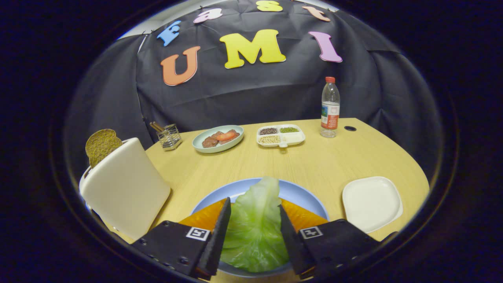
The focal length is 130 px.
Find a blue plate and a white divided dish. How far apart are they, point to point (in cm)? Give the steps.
Blue plate: at (294, 193), depth: about 19.5 cm
White divided dish: at (290, 138), depth: about 40.3 cm
Difference across the image: about 12.6 cm
Depth difference = 40.3 - 19.5 = 20.8 cm
Straight-line distance = sqrt(difference across the image^2 + depth difference^2) = sqrt(12.6^2 + 20.8^2) = 24.3 cm
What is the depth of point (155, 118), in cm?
69.3
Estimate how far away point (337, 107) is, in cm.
34.1
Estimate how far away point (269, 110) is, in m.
0.702
